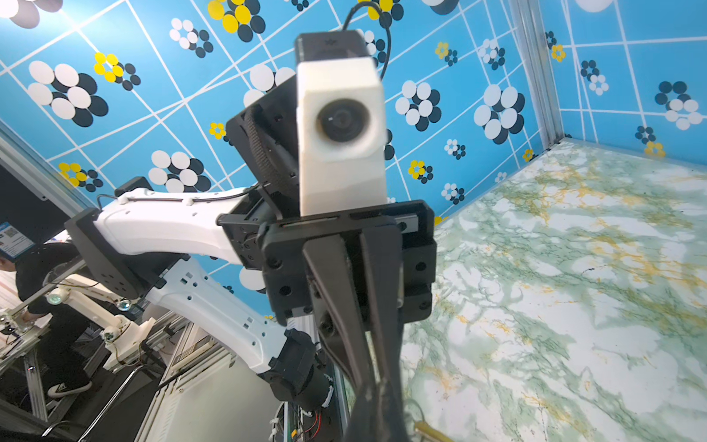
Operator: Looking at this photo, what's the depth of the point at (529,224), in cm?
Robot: I'd estimate 58.6 cm.
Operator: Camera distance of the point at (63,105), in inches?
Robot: 23.8 in or so.
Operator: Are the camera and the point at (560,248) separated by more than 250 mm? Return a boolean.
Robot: true
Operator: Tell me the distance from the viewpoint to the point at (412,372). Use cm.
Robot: The depth is 49.2 cm.
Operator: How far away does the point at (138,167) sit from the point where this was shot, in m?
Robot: Depth: 0.666 m.
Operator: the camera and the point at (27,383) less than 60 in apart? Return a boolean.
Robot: false
